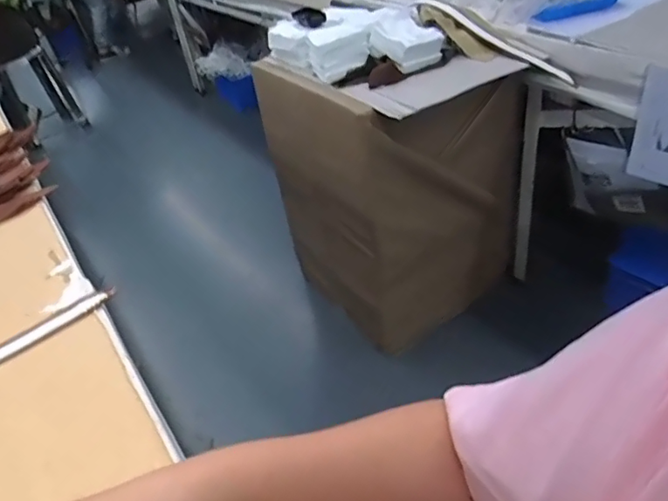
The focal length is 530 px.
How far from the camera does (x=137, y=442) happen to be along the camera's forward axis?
1.589 ft

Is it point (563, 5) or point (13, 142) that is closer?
point (13, 142)

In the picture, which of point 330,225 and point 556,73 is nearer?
point 556,73

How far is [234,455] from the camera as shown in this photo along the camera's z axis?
0.302 meters

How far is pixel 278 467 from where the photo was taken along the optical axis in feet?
1.012

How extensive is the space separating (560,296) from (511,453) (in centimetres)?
128.9

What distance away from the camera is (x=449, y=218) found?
1.290 meters

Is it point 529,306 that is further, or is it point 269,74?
point 529,306

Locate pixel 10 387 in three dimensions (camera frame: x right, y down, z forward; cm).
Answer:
(-33.1, 14.0, 54.2)

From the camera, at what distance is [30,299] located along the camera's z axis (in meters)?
0.686

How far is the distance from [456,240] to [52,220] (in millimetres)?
905

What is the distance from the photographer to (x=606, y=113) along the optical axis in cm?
112.7

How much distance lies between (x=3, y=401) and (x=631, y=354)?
1.827ft

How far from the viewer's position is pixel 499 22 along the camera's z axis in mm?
1180

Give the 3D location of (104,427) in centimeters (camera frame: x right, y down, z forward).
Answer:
(-21.6, 16.7, 49.9)

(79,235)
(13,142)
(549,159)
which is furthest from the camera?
(79,235)

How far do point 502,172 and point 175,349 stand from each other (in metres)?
1.351

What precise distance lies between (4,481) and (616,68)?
1.137 metres

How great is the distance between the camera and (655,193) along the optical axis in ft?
3.500

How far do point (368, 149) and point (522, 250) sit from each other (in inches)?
24.91

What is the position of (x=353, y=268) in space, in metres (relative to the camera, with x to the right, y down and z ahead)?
(0.050, 0.046, 1.376)

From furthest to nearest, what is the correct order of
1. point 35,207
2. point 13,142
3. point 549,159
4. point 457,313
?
point 457,313
point 549,159
point 13,142
point 35,207

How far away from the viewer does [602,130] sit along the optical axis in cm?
113.8
